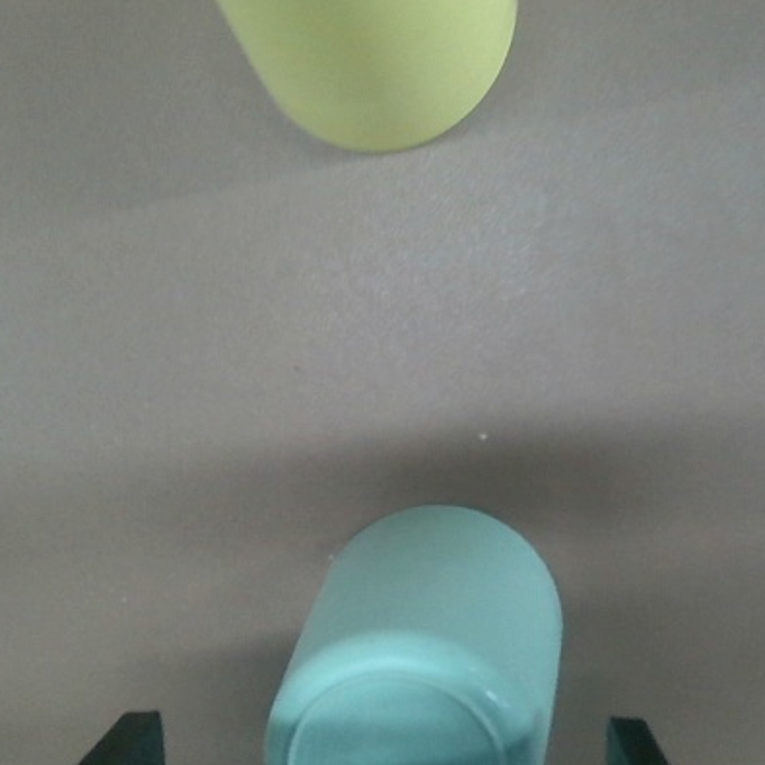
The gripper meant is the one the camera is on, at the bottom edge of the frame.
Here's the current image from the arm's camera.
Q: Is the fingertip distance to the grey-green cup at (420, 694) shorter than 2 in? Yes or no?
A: yes
